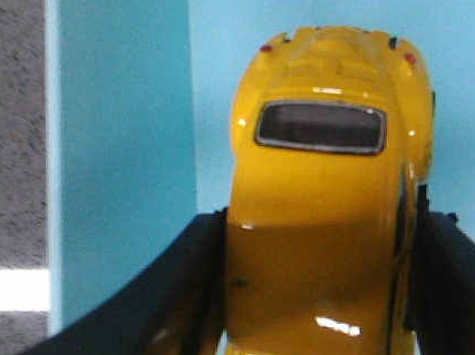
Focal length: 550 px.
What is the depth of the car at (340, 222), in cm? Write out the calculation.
Real size ≈ 3.7 cm
Edges: (228, 217), (414, 226)
Apparent size = sqrt((414 - 228)^2 + (226 - 217)^2) = 186 px
Distance = focal length * real size / apparent size = 550 * 3.7 / 186 = 10.9 cm
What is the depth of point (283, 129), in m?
0.11
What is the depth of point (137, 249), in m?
0.22
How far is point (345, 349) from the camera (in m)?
0.10
